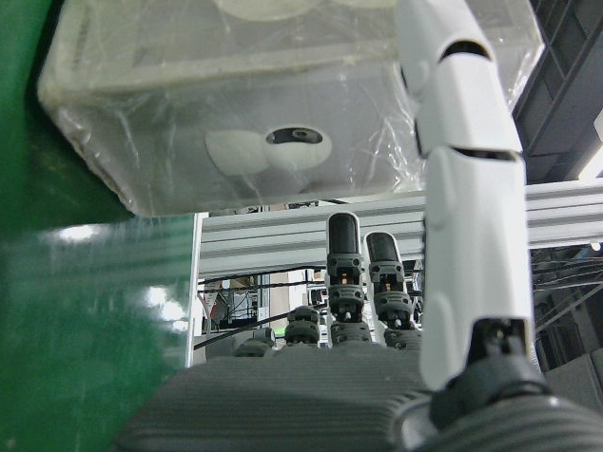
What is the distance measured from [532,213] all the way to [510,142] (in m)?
0.401

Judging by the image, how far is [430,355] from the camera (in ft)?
0.277

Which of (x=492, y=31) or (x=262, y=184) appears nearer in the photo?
(x=492, y=31)

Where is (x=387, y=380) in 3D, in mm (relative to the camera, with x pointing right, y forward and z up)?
(22, 113, -40)

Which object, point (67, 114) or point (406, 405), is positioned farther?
point (67, 114)

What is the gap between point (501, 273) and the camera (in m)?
0.079

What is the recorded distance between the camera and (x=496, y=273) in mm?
79

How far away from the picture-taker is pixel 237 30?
153 mm

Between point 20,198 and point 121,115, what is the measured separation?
0.145 feet

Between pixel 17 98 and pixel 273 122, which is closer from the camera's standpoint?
pixel 17 98

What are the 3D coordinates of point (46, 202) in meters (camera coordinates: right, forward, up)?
(-0.089, 0.154, 0.008)

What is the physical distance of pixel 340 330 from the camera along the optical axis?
219mm

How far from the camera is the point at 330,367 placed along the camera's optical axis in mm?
122

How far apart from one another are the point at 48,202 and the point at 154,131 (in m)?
0.045

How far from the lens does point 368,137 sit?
18.2cm

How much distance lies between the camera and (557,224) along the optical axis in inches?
17.19

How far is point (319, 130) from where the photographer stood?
17.8cm

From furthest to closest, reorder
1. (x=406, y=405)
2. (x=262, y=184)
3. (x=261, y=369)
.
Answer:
1. (x=262, y=184)
2. (x=261, y=369)
3. (x=406, y=405)

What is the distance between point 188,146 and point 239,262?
0.926ft

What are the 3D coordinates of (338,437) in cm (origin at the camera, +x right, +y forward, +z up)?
(0.8, 9.7, -4.7)

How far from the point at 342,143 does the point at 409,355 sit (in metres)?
0.094

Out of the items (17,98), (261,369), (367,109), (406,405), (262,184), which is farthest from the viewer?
(262,184)

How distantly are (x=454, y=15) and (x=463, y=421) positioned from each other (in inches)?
3.20
